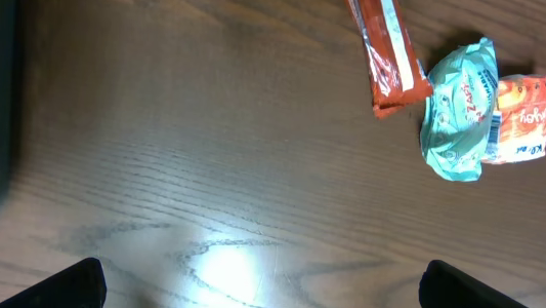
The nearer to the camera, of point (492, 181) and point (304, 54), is point (304, 54).
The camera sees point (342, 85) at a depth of 30.1 centimetres.
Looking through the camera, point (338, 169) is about 31.6 centimetres away.
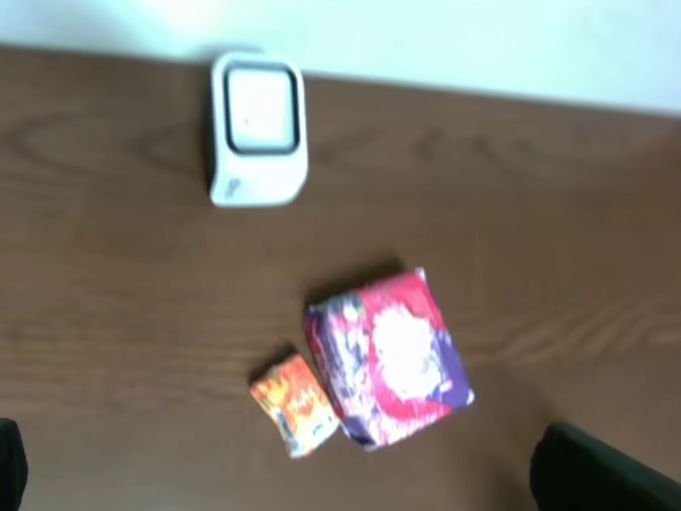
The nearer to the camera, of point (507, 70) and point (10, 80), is point (10, 80).
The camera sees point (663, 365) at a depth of 71.3 centimetres.
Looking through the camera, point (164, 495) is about 41.3 centimetres away.
